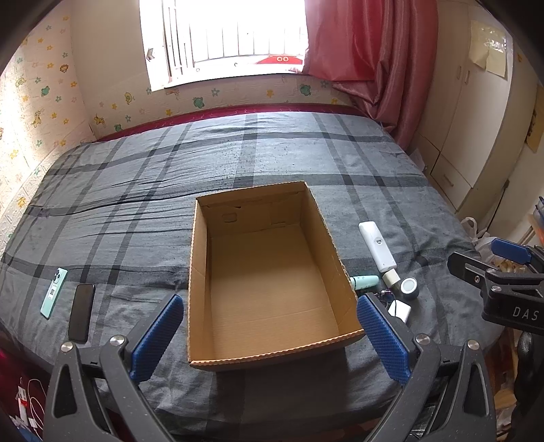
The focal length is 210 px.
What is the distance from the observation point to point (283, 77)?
1.04 m

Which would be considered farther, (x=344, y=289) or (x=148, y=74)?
(x=148, y=74)

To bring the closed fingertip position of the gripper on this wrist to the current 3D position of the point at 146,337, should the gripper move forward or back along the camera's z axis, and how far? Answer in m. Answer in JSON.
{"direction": "back", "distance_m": 0.062}

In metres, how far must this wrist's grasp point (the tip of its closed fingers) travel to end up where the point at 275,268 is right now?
0.28

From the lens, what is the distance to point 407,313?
0.30m

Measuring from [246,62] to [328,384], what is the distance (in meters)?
2.08

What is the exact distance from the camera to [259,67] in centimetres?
130.8

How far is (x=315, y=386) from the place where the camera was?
25.9 cm

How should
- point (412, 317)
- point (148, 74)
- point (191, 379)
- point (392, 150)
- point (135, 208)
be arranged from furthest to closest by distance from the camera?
point (148, 74), point (392, 150), point (135, 208), point (412, 317), point (191, 379)

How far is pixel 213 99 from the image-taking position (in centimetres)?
112.5

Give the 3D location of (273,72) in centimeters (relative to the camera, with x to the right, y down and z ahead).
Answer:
(3.1, -100.0, 100.6)

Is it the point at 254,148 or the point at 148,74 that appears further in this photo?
the point at 148,74

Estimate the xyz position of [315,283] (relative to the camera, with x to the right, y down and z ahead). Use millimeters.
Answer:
(89, 91, 381)

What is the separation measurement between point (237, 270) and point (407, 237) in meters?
0.41

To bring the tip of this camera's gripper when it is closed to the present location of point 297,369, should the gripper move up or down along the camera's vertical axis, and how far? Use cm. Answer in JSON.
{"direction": "down", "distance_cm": 17.7}

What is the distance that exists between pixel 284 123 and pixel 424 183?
62.0cm

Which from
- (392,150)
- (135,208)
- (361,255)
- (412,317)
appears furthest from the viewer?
(392,150)

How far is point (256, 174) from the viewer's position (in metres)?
0.61

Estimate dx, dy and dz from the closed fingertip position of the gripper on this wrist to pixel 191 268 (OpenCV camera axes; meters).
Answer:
(-0.111, 0.013, 0.158)

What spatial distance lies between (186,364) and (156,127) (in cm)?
133.8

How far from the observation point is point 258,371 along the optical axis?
0.28m

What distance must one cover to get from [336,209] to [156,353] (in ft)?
1.65

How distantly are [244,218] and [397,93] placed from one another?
1267 millimetres

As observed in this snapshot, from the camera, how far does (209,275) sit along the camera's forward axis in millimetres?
384

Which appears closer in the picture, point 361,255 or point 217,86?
point 361,255

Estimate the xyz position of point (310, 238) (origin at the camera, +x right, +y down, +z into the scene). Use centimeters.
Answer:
(8.4, 0.7, 41.4)

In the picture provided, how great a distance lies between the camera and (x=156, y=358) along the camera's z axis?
0.237 feet
